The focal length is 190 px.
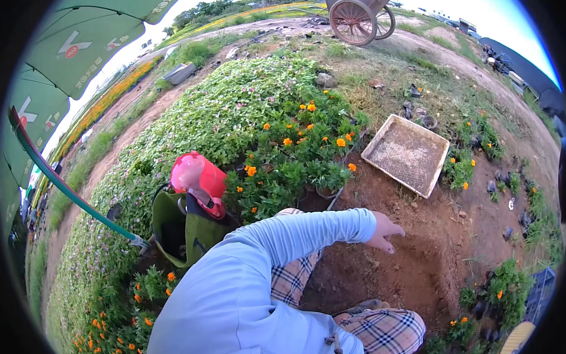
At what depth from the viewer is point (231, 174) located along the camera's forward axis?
32.57 inches

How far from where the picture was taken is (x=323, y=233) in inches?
12.20

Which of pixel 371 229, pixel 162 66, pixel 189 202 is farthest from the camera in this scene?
pixel 162 66

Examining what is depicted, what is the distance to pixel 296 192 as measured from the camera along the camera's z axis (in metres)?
0.817

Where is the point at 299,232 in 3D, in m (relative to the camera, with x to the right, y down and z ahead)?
(0.029, 0.097, 0.315)

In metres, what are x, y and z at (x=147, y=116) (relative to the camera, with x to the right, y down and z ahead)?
(-1.893, -0.847, 2.015)

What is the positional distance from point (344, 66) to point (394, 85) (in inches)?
19.74

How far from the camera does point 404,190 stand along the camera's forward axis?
80.2 cm

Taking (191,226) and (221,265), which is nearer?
(221,265)

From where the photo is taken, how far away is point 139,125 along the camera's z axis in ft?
6.797

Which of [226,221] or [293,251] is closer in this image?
[293,251]

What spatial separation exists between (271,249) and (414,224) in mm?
658

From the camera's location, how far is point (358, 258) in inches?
27.17

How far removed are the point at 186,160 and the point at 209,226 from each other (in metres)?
0.357

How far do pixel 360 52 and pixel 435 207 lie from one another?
1.827 meters

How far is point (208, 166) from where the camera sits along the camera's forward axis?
792 mm

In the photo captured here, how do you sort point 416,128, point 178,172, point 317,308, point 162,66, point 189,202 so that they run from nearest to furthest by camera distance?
point 317,308 < point 189,202 < point 178,172 < point 416,128 < point 162,66

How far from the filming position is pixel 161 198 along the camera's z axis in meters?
0.769

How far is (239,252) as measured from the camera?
0.803ft

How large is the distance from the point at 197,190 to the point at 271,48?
7.055ft

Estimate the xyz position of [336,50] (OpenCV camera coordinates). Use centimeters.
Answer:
(55.8, -134.1, 160.6)

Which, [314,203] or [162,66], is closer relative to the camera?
[314,203]

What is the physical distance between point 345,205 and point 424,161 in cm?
53.8
